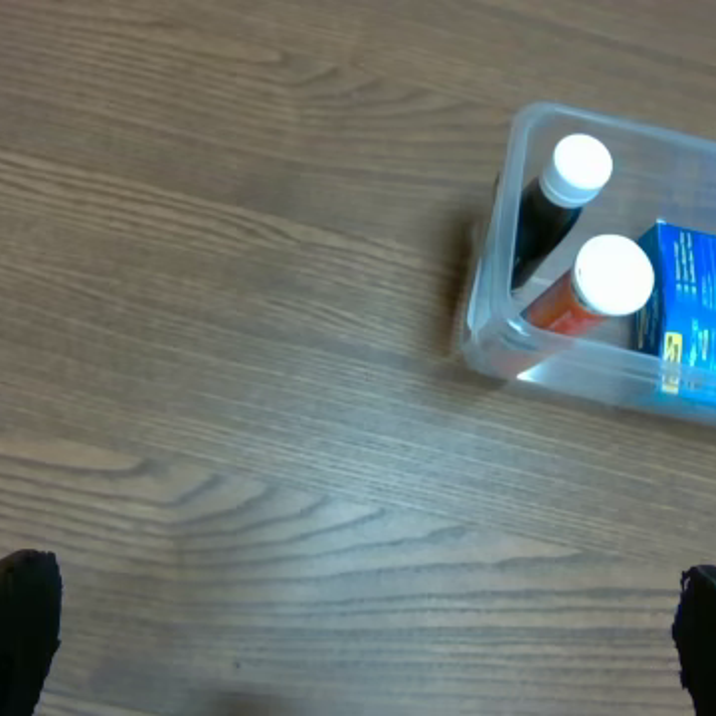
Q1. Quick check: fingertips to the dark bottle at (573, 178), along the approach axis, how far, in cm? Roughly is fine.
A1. around 24 cm

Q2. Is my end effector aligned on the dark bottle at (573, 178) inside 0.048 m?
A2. no

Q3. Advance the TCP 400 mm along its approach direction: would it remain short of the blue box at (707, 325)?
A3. no

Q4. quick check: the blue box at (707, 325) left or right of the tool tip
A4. right

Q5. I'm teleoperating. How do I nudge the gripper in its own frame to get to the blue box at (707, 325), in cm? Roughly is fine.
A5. right 20 cm, then down 8 cm, then forward 28 cm

